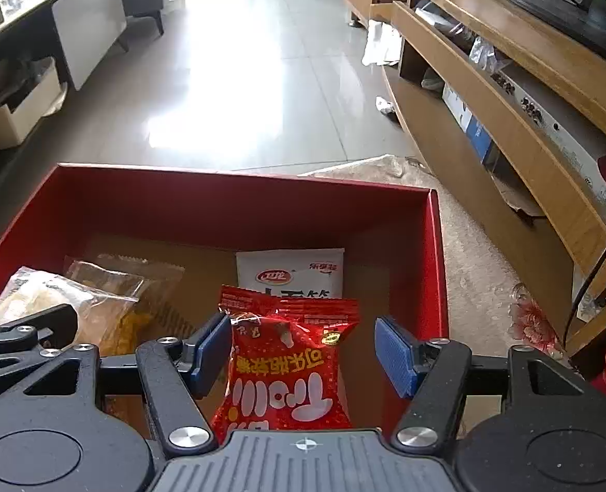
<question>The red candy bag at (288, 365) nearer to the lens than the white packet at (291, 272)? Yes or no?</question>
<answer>Yes</answer>
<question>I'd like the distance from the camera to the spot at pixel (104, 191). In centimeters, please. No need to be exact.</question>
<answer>The spot at pixel (104, 191) sits about 26 cm away.</answer>
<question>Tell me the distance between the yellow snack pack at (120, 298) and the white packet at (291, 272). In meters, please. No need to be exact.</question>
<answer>The distance is about 0.11 m.</answer>
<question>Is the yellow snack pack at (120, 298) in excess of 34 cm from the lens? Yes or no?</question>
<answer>No</answer>
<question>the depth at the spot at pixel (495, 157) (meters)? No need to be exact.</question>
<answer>I'd estimate 0.55 m.</answer>
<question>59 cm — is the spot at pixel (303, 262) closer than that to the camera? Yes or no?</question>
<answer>Yes</answer>
